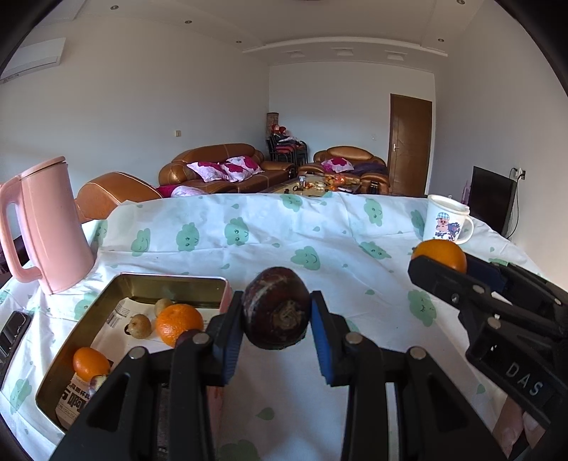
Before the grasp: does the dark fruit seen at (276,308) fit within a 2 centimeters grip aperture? No
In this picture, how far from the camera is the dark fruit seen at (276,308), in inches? The depth is 4 inches.
